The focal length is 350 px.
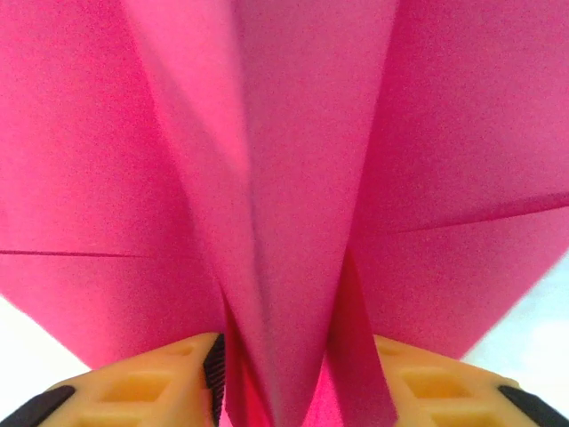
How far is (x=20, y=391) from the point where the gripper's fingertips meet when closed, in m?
0.085

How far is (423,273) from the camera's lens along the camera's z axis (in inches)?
3.45

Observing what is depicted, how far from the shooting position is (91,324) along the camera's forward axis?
8.9 cm

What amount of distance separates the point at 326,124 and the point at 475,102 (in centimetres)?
3.5

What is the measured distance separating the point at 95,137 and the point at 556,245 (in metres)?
0.110

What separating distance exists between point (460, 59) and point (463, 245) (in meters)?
0.043

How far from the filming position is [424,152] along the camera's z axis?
3.08 inches

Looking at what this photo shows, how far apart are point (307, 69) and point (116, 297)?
0.228 ft

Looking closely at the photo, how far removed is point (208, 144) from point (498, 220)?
2.74 inches

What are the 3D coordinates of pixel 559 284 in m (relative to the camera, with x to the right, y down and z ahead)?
(0.069, 0.017, 0.087)

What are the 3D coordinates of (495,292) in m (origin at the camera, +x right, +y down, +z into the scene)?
(0.054, 0.019, 0.088)

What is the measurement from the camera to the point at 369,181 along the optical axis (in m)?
0.080

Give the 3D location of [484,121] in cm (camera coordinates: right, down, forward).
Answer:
(4.4, -2.1, 7.6)

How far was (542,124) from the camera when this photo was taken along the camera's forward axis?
0.075 m

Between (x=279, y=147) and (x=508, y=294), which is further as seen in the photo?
(x=508, y=294)

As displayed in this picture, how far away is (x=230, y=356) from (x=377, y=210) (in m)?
0.050

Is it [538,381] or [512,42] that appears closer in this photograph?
[512,42]

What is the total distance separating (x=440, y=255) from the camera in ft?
0.284

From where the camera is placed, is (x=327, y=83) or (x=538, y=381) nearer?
(x=327, y=83)

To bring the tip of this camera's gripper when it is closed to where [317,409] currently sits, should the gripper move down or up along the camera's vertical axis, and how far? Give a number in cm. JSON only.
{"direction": "down", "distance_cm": 1.8}

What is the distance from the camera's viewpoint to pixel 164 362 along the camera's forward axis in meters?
0.073

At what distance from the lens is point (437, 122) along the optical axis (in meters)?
0.076

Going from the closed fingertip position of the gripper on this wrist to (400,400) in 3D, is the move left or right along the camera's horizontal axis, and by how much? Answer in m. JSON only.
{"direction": "right", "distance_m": 0.019}

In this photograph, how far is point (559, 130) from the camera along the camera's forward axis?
76mm

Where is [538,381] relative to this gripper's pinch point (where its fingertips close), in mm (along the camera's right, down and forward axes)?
(69, 10, 2)
